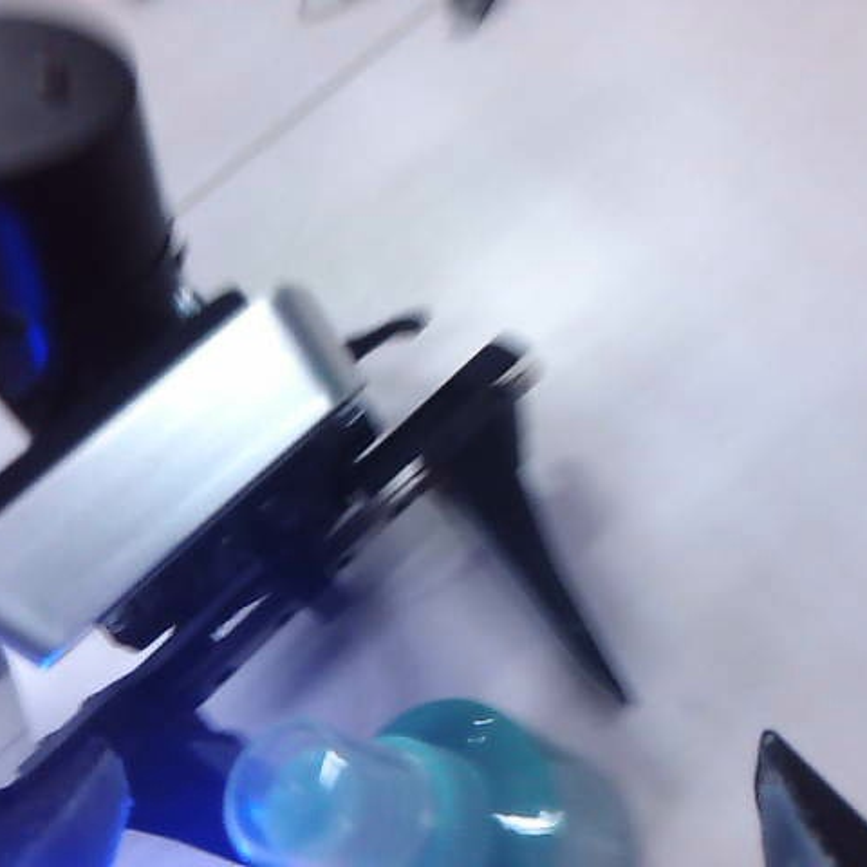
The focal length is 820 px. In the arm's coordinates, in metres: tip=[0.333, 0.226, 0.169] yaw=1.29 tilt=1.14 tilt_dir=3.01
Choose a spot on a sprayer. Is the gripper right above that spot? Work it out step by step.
Sprayer: at (521, 795)
Going straight down, the gripper lands at: (656, 864)
Offset right in the image ~ -0.012 m
Offset up in the image ~ 0.005 m
Image right, in the arm's axes = (cos(yaw), sin(yaw)) = (cos(1.29), sin(1.29)) = (0.277, 0.961)
Image up, in the arm's axes = (-sin(yaw), cos(yaw)) = (-0.961, 0.277)
Move = offset right * image right + offset up * image up = -0.012 * (0.277, 0.961) + 0.005 * (-0.961, 0.277) = (-0.008, -0.010) m
New position = tip + move = (0.333, 0.226) + (-0.008, -0.010) = (0.325, 0.216) m
Length of the move = sqrt((-0.008)**2 + (-0.010)**2) = 0.013 m
Lined up (within 0.02 m)? 0.013 < 0.02, so yes
